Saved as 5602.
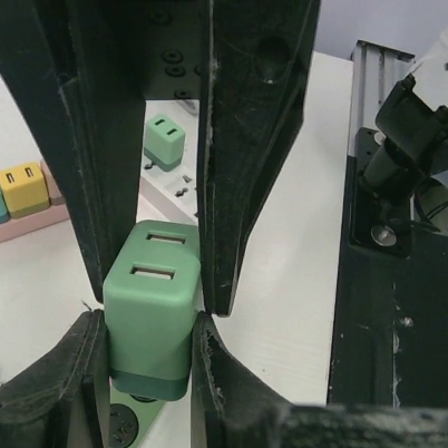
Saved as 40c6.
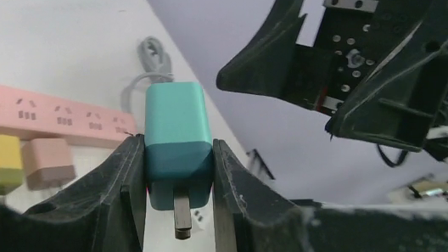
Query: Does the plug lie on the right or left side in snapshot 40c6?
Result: left
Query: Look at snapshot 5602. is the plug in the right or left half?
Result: left
